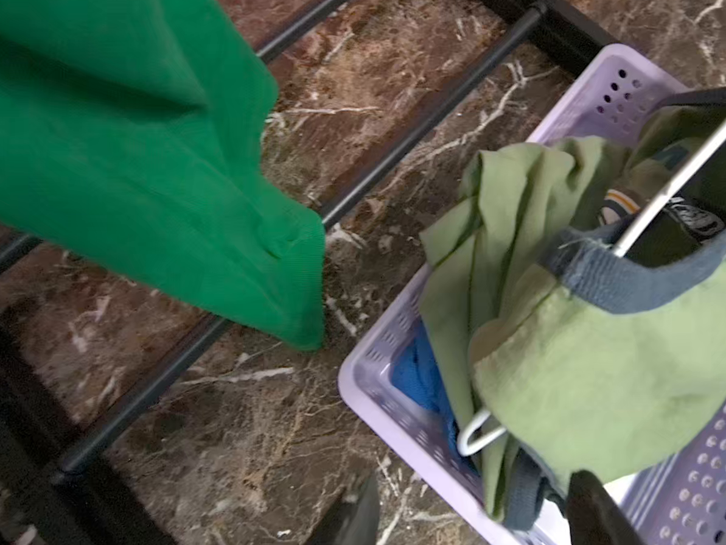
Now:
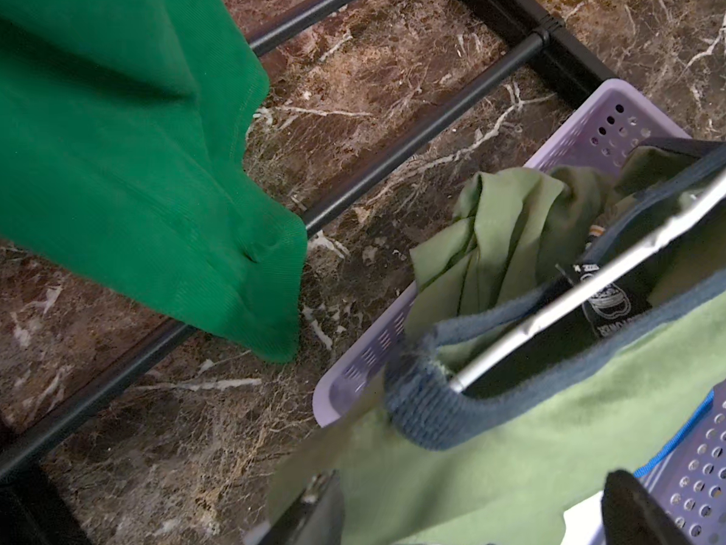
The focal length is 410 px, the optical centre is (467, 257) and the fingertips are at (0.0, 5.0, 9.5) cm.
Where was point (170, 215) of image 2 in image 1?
[191, 216]
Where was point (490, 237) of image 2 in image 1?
[496, 214]
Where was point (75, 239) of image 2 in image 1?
[109, 241]
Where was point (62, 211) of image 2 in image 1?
[92, 215]
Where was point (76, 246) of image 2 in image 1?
[111, 247]
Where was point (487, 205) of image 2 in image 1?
[489, 182]
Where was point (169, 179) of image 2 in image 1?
[189, 183]
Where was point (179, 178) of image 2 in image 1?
[198, 182]
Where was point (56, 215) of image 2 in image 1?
[87, 218]
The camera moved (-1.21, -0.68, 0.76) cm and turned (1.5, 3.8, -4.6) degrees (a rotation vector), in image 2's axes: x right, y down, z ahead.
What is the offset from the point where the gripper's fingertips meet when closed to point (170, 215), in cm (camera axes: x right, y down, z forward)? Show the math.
Match in image 1: (191, 216)
Lens distortion: small
With the camera's turn undone = (191, 216) rotated by (-1.5, -3.8, 4.6) degrees = (155, 201)
Shift in x = 155 − 170 = -15 px
Pixels from centre = 155 − 467 = -312 px
Depth = (focal length × move right − pixels from centre × move ahead) ÷ shift = (410 × (-1.21) − (-312) × 0.76) ÷ (-15) = (-496.1 − (-237.12)) ÷ (-15) = -258.98 ÷ (-15) = 17.3 cm
Right of the camera = (x − centre x) × depth ÷ focal length = (170 − 467) × 17.3 ÷ 410 = -12.5 cm
Down from the camera = (y − centre y) × depth ÷ focal length = (215 − 257) × 17.3 ÷ 410 = -1.8 cm
From the fingertips = (right, down, depth) − fingertips = (-12.5, -1.8, 17.3) − (0.0, 5.0, 9.5) = (-12.5, -6.8, 7.8) cm
Would closing now pinch that exact spot? no
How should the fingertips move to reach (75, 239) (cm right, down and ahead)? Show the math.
Match in image 1: (109, 241)
Lens distortion: small
With the camera's turn undone = (109, 241) rotated by (-1.5, -3.8, 4.6) degrees = (61, 219)
Shift in y = 219 − 239 = -20 px
Pixels from centre = 219 − 257 = -38 px
Depth = (focal length × move down − pixels from centre × move ahead) ÷ shift = (410 × (-0.68) − (-38) × 0.76) ÷ (-20) = (-278.8 − (-28.88)) ÷ (-20) = -249.92 ÷ (-20) = 12.5 cm
Right of the camera = (x − centre x) × depth ÷ focal length = (75 − 467) × 12.5 ÷ 410 = -12.0 cm
Down from the camera = (y − centre y) × depth ÷ focal length = (239 − 257) × 12.5 ÷ 410 = -0.5 cm
From the fingertips = (right, down, depth) − fingertips = (-12.0, -0.5, 12.5) − (0.0, 5.0, 9.5) = (-12.0, -5.5, 3.0) cm
Would closing now pinch that exact spot? no
